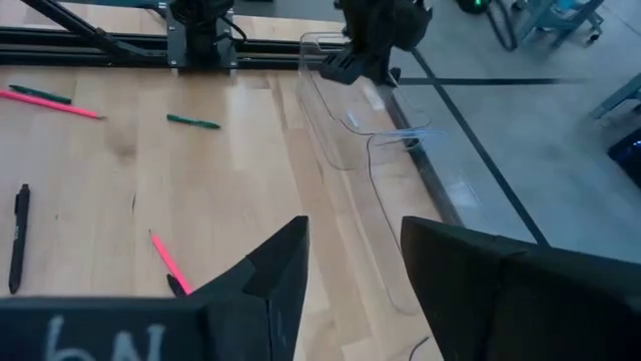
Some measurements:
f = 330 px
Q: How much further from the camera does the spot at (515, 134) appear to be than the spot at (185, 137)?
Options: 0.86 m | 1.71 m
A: 1.71 m
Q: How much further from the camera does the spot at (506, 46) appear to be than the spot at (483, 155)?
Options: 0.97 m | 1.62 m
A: 0.97 m
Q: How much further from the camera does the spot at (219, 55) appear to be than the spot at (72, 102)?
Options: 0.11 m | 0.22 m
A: 0.11 m
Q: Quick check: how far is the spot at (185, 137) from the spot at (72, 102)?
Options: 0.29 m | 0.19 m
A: 0.19 m
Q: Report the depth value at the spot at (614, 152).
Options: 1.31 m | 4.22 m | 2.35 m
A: 2.35 m
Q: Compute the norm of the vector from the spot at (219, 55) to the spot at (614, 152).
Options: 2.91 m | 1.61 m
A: 2.91 m
